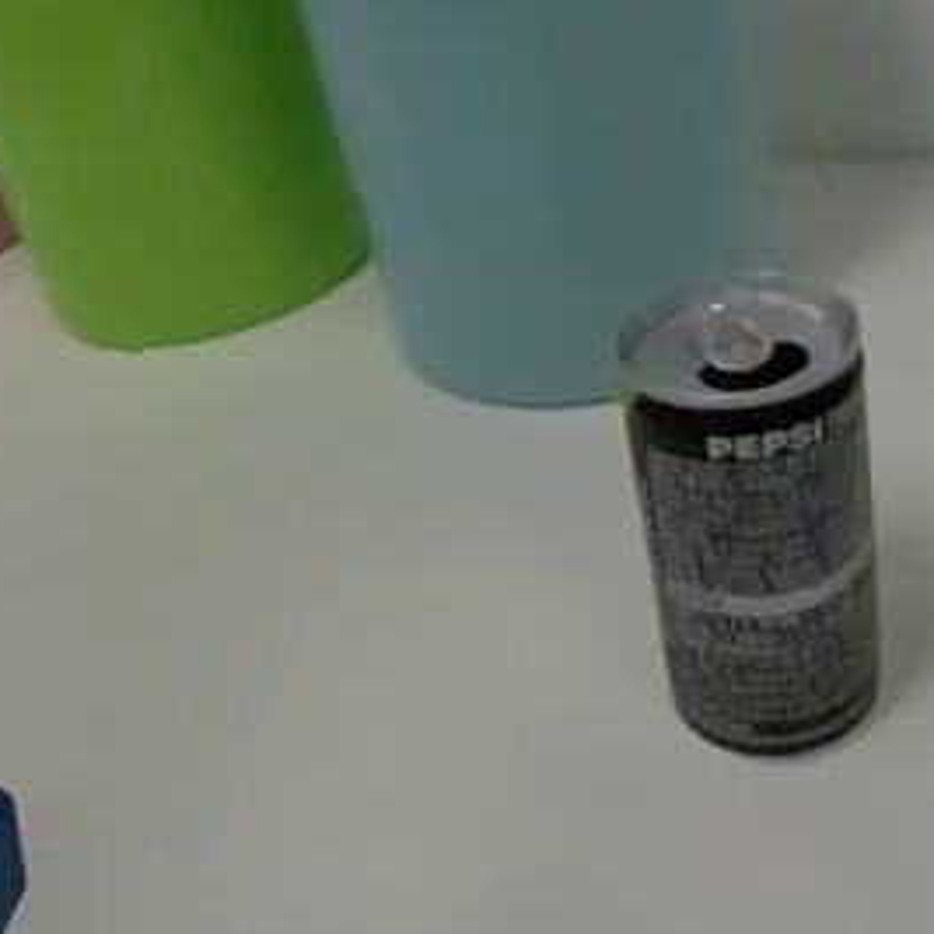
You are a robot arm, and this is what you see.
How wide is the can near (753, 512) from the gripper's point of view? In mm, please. ~49 mm.
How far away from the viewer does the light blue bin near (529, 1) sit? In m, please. ~0.396 m.
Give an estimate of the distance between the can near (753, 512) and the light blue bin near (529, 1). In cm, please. ~18.5 cm.
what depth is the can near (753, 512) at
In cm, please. ~28.4 cm.
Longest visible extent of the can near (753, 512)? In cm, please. ~11.0 cm.
